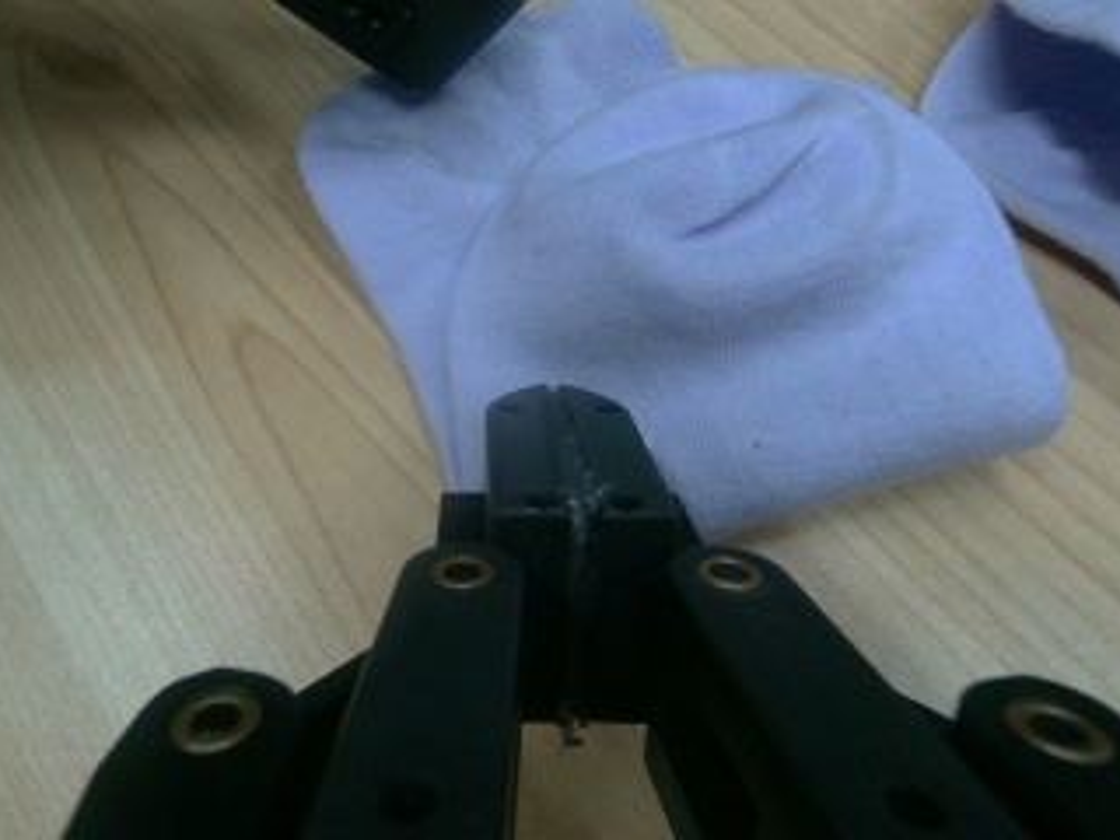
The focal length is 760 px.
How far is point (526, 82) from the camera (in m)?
0.138
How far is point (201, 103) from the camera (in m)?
0.148
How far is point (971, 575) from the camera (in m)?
0.108
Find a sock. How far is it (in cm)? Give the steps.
Position in the image: (705, 243)
Opposite edges: (416, 384), (953, 154)
Size in pixels = √((953 − 416)² + (384 − 154)²) = 584 px
Actual size ≈ 8.7 cm
Depth = focal length × actual size / size in pixels = 760 × 8.7 / 584 = 11.3 cm
